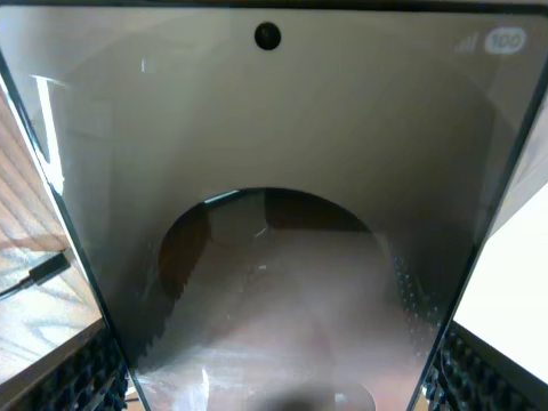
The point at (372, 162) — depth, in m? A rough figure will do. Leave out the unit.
0.07
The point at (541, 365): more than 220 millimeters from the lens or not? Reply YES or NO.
YES.
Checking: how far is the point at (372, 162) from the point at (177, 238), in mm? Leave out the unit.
41
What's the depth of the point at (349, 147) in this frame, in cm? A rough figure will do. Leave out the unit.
7
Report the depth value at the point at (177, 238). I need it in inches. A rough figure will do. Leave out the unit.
3
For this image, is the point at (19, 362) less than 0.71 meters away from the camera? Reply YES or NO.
YES.
